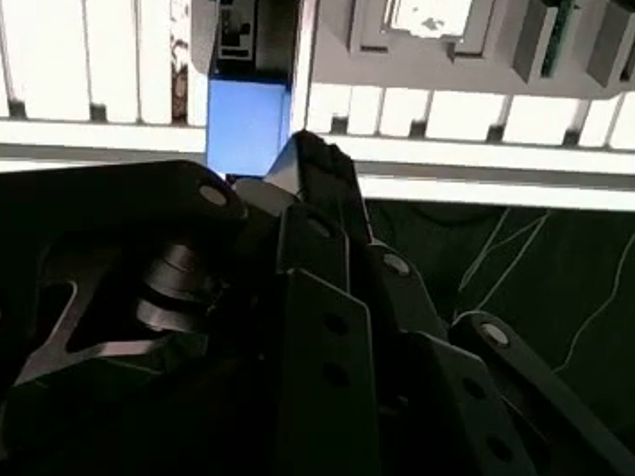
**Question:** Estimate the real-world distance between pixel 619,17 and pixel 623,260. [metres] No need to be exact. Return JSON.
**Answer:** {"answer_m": 1.34}

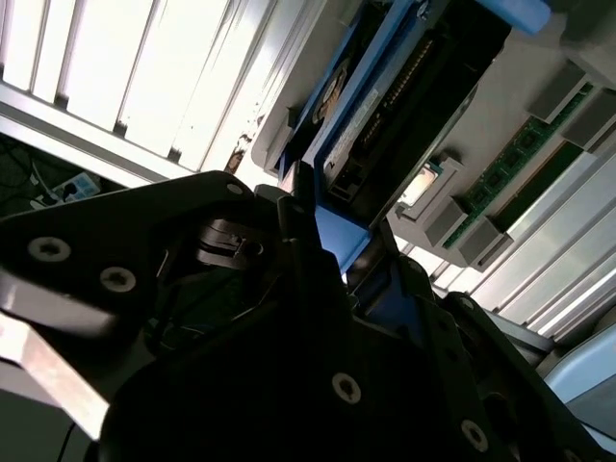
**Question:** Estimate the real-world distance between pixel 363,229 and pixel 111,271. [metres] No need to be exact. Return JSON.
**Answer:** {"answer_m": 0.08}

